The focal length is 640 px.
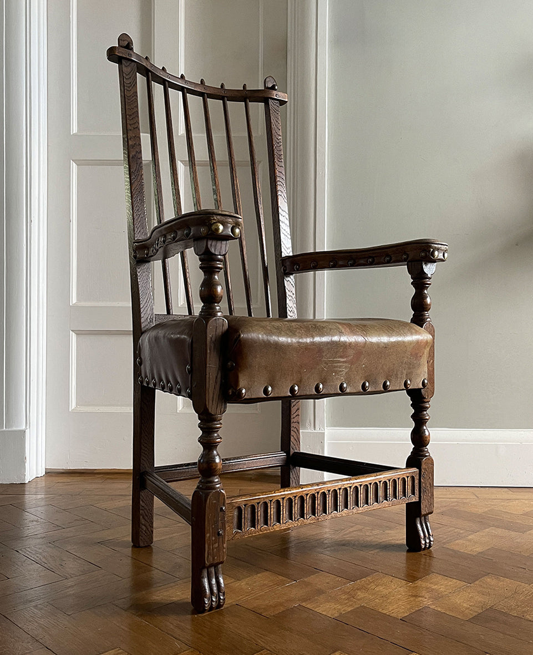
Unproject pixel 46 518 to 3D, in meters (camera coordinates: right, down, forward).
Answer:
(-0.56, 0.49, 1.64)

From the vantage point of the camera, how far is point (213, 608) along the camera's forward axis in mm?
1095

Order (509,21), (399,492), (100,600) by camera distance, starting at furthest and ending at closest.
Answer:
(509,21) → (399,492) → (100,600)

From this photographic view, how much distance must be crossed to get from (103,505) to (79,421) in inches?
19.3

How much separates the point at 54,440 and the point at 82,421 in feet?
0.38

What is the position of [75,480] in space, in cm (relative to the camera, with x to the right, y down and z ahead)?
(-62, 49, 207)

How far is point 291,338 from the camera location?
109 centimetres

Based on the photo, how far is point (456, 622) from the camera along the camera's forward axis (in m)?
1.05

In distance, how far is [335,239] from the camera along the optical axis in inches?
81.6

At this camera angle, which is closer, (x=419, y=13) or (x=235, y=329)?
(x=235, y=329)

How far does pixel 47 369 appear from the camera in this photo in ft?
7.22

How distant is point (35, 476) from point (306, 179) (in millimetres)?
1308

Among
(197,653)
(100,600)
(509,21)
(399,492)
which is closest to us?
(197,653)

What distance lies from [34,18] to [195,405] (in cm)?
168

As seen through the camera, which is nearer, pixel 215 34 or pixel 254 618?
pixel 254 618

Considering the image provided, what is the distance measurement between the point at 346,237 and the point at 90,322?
0.91 meters

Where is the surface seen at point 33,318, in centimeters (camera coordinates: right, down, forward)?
(-76, -3, 210)

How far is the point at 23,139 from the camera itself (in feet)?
6.77

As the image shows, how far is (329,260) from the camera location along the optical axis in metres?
1.52

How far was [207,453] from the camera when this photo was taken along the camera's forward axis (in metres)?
1.08

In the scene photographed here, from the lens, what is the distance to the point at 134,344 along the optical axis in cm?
138

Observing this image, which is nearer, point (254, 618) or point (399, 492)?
point (254, 618)

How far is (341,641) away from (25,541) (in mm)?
822
